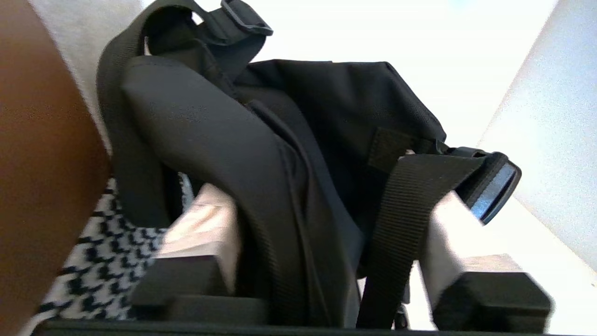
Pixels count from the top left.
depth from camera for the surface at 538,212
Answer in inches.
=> Depth: 22.1 inches.
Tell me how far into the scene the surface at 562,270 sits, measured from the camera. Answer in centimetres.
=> 46.1 centimetres from the camera.
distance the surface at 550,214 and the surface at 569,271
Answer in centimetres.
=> ~12.4 centimetres
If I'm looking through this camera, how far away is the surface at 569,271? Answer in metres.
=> I'd say 0.463 metres.
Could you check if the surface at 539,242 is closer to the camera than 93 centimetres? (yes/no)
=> Yes
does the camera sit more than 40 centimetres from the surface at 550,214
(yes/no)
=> Yes
